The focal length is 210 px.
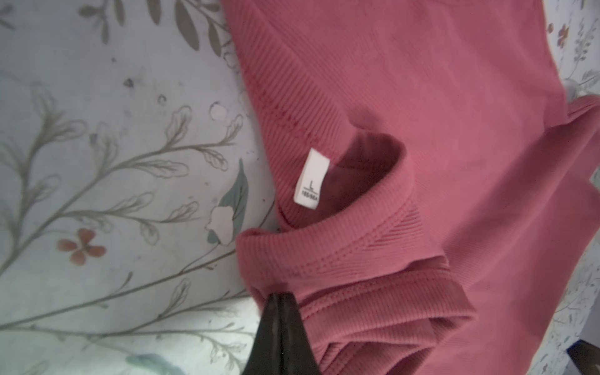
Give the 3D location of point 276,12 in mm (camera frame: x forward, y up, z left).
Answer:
(81, 63, 2)

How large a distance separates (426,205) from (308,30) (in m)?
0.113

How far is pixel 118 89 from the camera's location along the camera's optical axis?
0.068 m

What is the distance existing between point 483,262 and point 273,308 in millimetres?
149

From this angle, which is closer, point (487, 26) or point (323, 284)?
point (323, 284)

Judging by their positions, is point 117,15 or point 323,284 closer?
point 117,15

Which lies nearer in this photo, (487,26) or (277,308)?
(277,308)

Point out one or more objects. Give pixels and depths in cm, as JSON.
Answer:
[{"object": "white size tag", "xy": [312, 178], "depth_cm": 9.2}]

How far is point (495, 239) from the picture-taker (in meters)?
0.141

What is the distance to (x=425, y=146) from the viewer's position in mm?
117

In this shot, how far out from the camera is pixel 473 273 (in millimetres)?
138

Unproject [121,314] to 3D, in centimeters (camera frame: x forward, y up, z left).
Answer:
(8.1, -4.7, 6.2)

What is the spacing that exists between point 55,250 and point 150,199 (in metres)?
0.032

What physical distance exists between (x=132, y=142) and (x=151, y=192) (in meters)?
0.017

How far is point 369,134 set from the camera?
3.66 inches

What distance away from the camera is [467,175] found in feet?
0.451

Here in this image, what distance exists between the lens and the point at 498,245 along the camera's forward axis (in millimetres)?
141

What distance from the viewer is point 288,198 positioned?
0.095 metres
